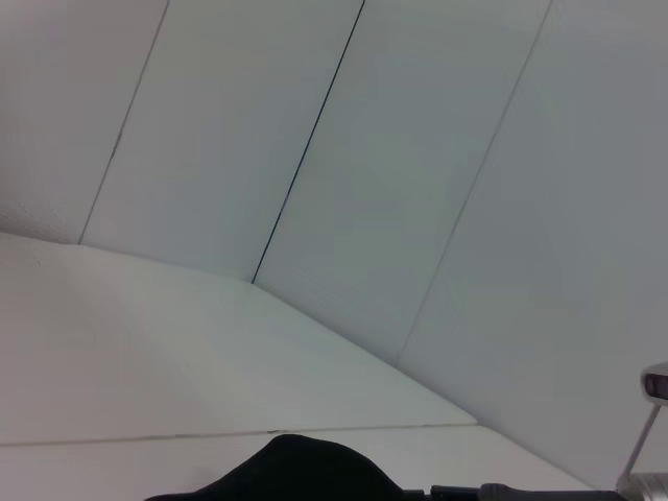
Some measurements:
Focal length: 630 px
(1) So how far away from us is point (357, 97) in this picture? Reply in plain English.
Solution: Seen from the camera, point (357, 97) lies at a depth of 1219 millimeters.
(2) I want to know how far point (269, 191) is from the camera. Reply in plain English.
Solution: Point (269, 191) is at a depth of 1243 millimeters.
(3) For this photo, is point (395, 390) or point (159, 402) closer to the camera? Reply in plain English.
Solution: Of point (395, 390) and point (159, 402), nearest the camera position is point (159, 402).
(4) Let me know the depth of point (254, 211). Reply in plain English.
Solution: Point (254, 211) sits 1233 millimeters from the camera.
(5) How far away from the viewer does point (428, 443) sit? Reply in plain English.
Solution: Seen from the camera, point (428, 443) lies at a depth of 759 millimeters.
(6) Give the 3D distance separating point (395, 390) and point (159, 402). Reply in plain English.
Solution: A string stretched from point (395, 390) to point (159, 402) would measure 446 millimeters.
